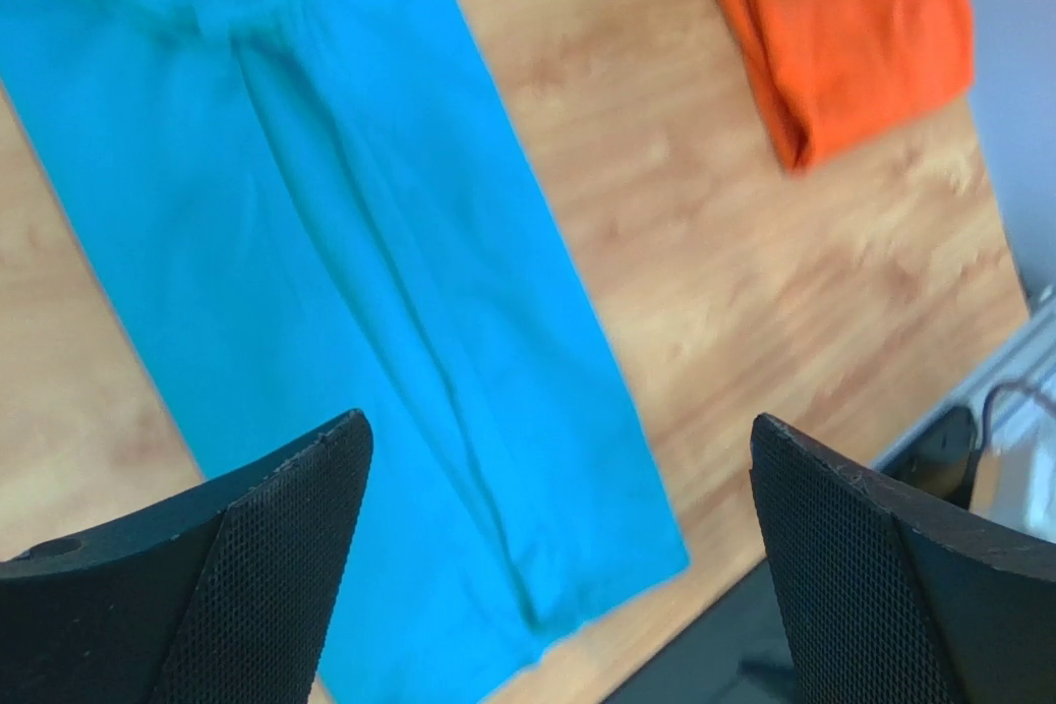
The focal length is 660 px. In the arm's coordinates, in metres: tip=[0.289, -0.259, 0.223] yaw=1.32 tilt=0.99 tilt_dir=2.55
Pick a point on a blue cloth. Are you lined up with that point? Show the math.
Blue cloth: at (260, 110)
Where the gripper would land, going straight down: (368, 389)
Offset right in the image ≈ -0.056 m
Offset up in the image ≈ 0.138 m
Image right, in the arm's axes = (cos(yaw), sin(yaw)) = (cos(1.32), sin(1.32)) = (0.248, 0.969)
Image up, in the arm's axes = (-sin(yaw), cos(yaw)) = (-0.969, 0.248)
Move = offset right × image right + offset up × image up = -0.056 × (0.248, 0.969) + 0.138 × (-0.969, 0.248) = (-0.148, -0.020) m
New position = tip + move = (0.289, -0.259) + (-0.148, -0.020) = (0.141, -0.279) m
Length of the move = √((-0.148)² + (-0.020)²) = 0.149 m
Lined up (within 0.02 m)? 0.149 ≥ 0.02, so no
